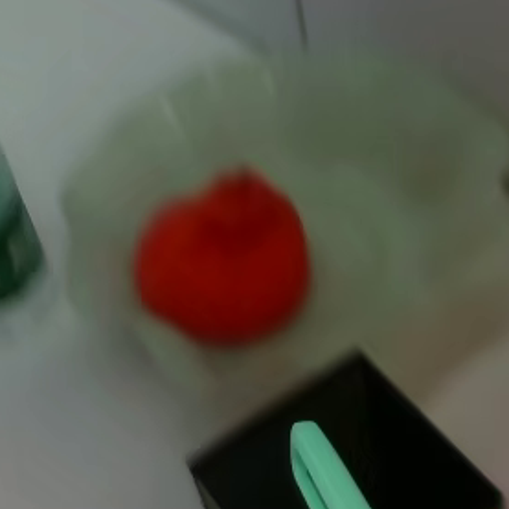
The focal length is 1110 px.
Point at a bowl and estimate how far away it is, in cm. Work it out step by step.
Location: (381, 217)
Opposite edges: (77, 309), (480, 110)
Apparent size = sqrt((480 - 77)**2 + (309 - 110)**2) = 449 px
Actual size ~ 21.5 cm
Distance from the camera = focal length * actual size / apparent size = 1110 * 21.5 / 449 = 53.2 cm
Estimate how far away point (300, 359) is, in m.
0.520
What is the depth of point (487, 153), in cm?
52.0
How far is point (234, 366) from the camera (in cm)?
52.6
